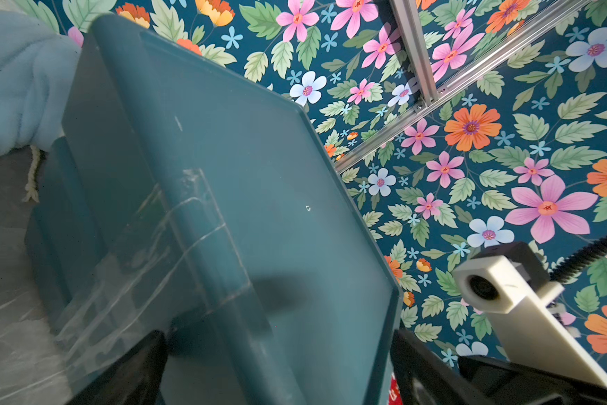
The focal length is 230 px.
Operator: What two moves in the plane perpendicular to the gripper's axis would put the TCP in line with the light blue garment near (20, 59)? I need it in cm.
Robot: Left: 22.1 cm and up: 10.7 cm
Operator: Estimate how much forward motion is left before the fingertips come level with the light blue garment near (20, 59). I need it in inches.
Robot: About 6.5 in
